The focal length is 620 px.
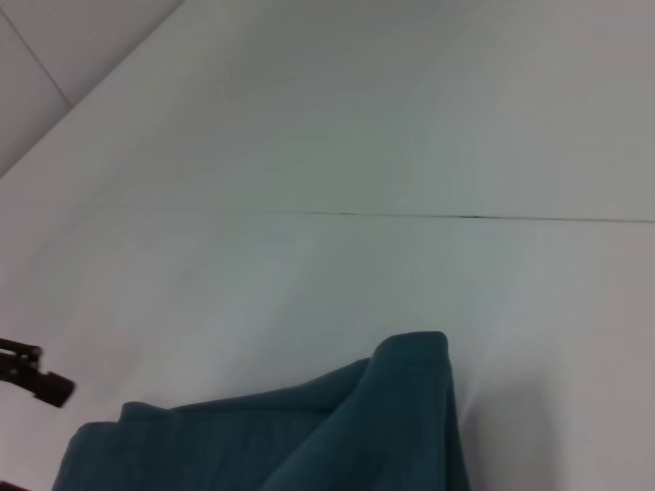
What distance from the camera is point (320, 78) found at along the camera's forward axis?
74.7 centimetres

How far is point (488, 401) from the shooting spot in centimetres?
36.3

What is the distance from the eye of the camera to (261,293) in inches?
19.95

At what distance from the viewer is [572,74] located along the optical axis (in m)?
0.564

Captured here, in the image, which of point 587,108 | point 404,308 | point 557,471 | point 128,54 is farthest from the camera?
point 128,54

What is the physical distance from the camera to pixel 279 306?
486mm

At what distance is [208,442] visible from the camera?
1.318 ft

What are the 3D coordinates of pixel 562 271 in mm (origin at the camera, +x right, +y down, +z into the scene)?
(150, 16, 411)

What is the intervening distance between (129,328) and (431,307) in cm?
26.7

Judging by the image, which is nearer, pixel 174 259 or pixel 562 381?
pixel 562 381

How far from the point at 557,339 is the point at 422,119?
29.4 cm

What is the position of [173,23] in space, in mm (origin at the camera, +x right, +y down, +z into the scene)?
(-285, -401, 1115)

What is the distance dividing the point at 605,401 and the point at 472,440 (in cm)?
7.4

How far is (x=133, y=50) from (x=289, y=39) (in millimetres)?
364

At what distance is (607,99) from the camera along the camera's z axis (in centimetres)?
51.9

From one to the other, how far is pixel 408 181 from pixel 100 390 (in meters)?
0.306

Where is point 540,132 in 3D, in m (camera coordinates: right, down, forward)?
(0.173, -0.096, 0.521)

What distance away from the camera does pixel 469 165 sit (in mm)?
526

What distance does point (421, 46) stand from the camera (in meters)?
0.710

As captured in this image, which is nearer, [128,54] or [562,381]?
[562,381]

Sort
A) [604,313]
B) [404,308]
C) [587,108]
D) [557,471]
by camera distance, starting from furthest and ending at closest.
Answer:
[587,108]
[404,308]
[604,313]
[557,471]

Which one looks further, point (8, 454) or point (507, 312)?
point (8, 454)

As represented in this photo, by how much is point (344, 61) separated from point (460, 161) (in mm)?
282
